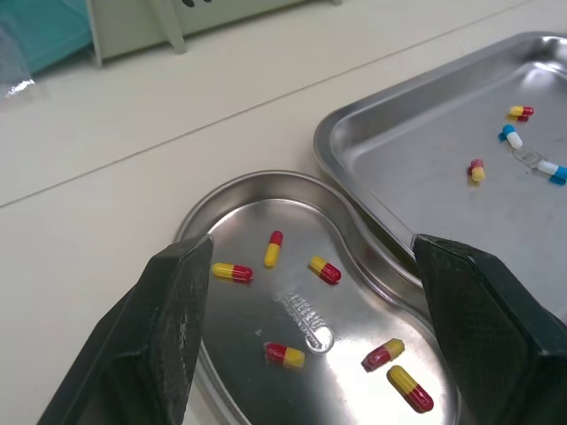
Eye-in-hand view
1. I need the actual distance from the spot at pixel 121,243 to the spot at pixel 3,227, not the on-screen one.
roughly 79 millimetres
2. Estimate the camera's range to the spot at pixel 80,75.
roughly 315 millimetres
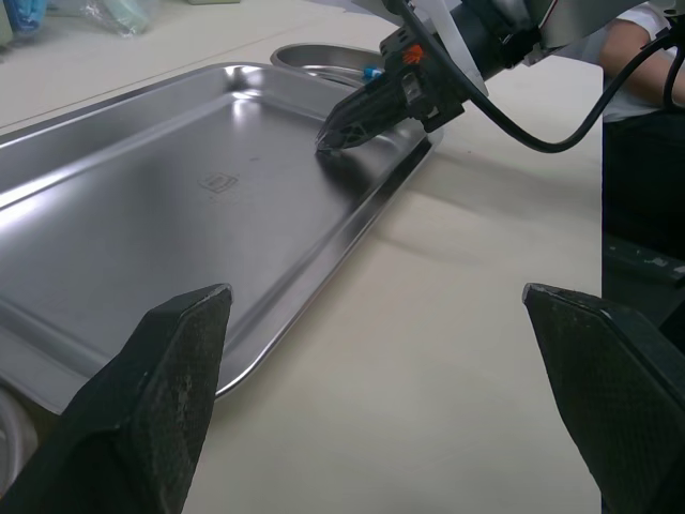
3. I need the actual distance from the spot at pixel 265,227 to the spot at pixel 81,350, not the on-screen one.
roughly 108 millimetres
4. Estimate the camera's range to the spot at pixel 311,479.
roughly 135 millimetres
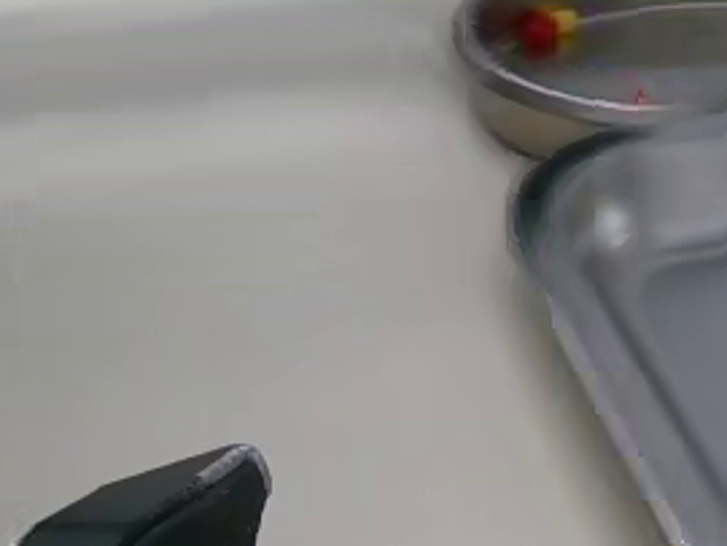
5. I need the actual distance from the spot at pixel 127,4 to the spot at pixel 109,122, not the on-screen one.
roughly 81 millimetres
6. Estimate the camera's range to the spot at pixel 47,410.
roughly 233 millimetres
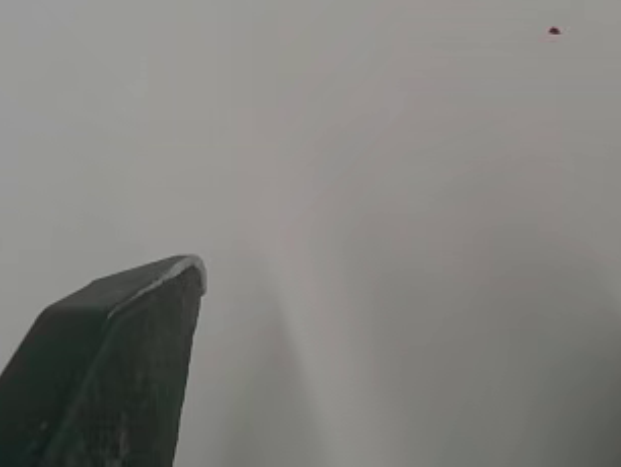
7. I need the actual distance from the spot at pixel 504,39 to the spot at pixel 449,179, not the on-screen one.
roughly 31 millimetres
8. Estimate the camera's range to the spot at pixel 504,39.
roughly 143 millimetres
